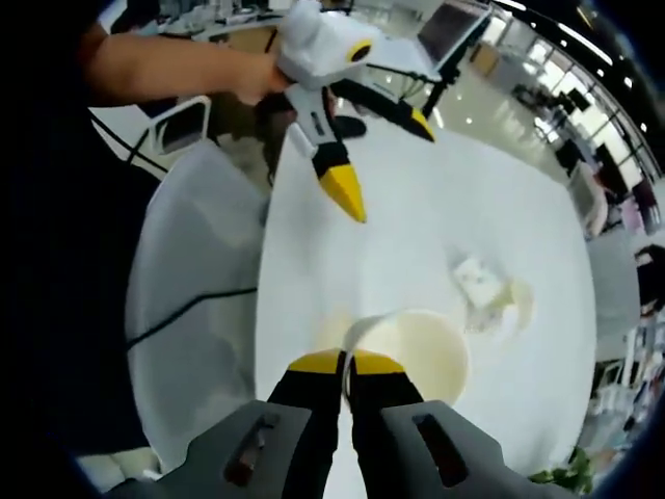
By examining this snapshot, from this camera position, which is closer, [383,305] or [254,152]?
[383,305]

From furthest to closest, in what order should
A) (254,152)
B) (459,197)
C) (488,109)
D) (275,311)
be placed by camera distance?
(488,109) → (254,152) → (459,197) → (275,311)

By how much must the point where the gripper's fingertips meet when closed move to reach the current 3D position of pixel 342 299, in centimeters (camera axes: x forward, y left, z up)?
(19.2, 1.3, -1.4)

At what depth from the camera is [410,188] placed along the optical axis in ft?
1.33

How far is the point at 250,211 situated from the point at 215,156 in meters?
0.12

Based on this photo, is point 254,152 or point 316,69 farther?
point 254,152

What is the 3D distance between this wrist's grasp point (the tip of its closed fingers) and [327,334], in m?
0.19

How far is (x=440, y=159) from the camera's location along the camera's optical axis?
45.2cm

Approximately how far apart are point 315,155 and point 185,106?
81.9 centimetres

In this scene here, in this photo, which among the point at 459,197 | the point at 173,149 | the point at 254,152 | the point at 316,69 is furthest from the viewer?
the point at 254,152

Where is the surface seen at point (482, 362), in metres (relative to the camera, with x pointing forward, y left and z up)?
(0.312, -0.258, -0.203)

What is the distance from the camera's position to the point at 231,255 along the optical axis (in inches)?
11.64

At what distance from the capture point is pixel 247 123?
2.262 feet

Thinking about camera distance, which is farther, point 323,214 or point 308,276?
point 323,214

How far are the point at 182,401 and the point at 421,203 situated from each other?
50.3 cm

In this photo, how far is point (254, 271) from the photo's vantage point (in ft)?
1.12

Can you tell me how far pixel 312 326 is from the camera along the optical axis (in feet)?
0.99

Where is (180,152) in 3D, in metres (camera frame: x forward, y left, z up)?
(0.699, 0.718, 0.444)

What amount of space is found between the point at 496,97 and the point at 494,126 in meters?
1.56

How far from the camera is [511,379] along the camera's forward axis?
11.98 inches

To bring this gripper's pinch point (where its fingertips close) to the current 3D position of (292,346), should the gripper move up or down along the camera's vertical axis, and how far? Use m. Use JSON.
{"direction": "down", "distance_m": 0.078}

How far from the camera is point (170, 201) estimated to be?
192mm

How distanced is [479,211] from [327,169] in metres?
0.41

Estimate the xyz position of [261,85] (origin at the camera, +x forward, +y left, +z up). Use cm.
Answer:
(15.2, 7.7, 15.7)

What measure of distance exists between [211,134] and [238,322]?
2.750 feet

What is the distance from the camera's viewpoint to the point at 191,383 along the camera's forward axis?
19.7 centimetres

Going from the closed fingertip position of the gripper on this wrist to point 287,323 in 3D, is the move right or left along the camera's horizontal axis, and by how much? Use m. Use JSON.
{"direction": "left", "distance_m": 0.091}
